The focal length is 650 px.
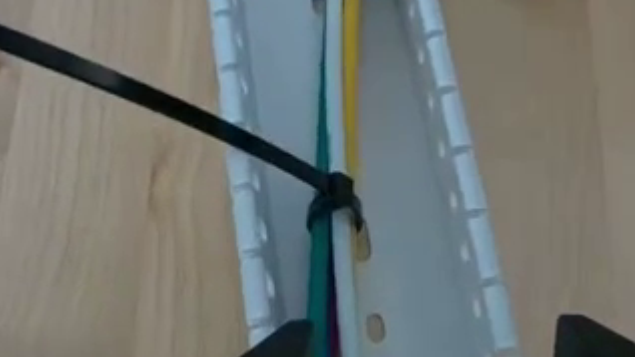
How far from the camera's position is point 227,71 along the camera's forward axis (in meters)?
0.15

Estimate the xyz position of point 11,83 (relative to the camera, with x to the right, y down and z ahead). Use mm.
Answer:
(-91, -28, 205)

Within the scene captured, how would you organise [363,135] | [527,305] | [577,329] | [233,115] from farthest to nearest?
[363,135]
[527,305]
[233,115]
[577,329]

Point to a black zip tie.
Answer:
[333,199]

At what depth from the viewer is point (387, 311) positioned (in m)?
0.17

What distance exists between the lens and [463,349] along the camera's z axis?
15.9 centimetres

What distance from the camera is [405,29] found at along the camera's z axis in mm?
196

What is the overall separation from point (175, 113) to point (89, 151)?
7.4cm

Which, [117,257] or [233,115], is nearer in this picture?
[233,115]

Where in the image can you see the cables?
[335, 71]

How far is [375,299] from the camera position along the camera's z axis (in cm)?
16.8

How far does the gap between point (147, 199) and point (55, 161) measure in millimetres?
31

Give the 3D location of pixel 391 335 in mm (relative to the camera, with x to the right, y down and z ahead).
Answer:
(19, 41, 164)

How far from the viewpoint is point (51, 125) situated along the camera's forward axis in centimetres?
19.9

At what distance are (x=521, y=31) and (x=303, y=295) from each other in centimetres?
10.3

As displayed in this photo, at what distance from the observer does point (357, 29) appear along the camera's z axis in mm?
187

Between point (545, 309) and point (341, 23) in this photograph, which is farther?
point (341, 23)

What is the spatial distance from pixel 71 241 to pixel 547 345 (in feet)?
0.44

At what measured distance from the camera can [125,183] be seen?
19.0 cm
